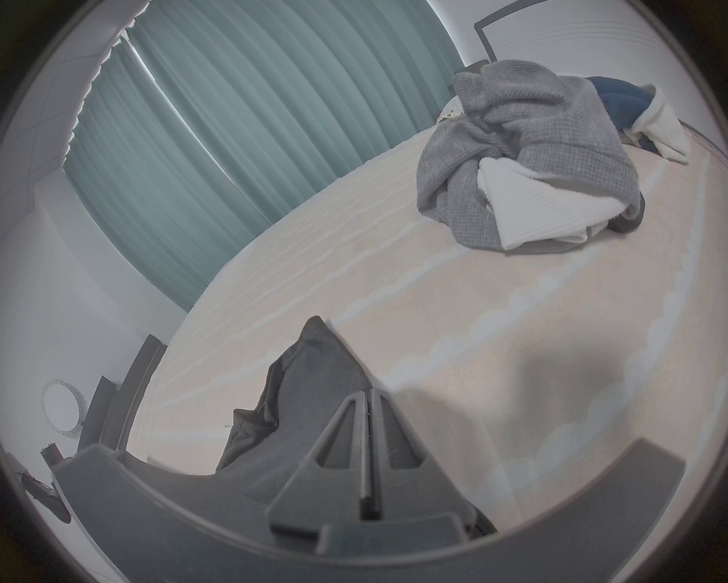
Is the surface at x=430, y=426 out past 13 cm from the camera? no
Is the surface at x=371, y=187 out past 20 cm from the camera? yes
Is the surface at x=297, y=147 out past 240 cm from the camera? no
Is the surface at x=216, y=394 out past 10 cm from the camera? yes
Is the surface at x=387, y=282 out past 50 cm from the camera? no
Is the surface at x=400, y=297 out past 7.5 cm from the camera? yes
